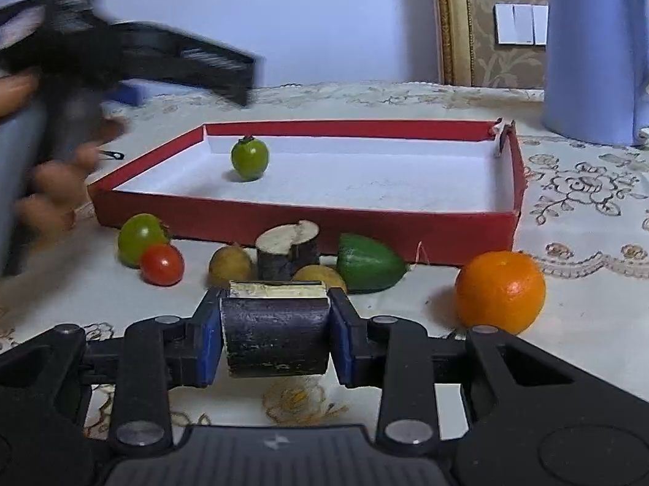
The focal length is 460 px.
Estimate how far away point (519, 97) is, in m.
0.61
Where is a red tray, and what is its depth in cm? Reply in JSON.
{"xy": [438, 190], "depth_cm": 34.0}
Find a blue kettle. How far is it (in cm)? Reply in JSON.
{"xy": [609, 68], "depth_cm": 36.8}
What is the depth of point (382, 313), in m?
0.22
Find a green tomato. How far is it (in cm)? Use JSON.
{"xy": [251, 157], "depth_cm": 39.7}
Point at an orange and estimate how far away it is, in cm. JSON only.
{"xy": [500, 287], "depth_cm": 17.7}
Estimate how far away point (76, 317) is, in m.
0.24
